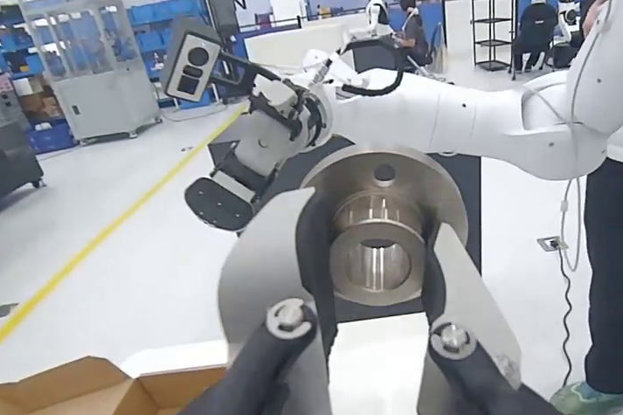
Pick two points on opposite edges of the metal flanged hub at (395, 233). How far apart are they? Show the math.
Real size ≈ 5.0 cm
Endpoints: (368, 148), (415, 296)
Size in pixels = √((415 − 368)² + (296 − 148)²) = 155 px
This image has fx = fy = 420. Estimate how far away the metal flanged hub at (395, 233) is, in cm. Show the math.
Depth = focal length × real size ÷ size in pixels = 420 × 5.0 ÷ 155 = 13.5 cm
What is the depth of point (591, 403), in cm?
120.6
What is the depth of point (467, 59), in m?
6.004
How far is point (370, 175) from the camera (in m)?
0.130
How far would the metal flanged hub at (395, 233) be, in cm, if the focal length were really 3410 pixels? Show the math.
Depth = focal length × real size ÷ size in pixels = 3410 × 5.0 ÷ 155 = 110.0 cm
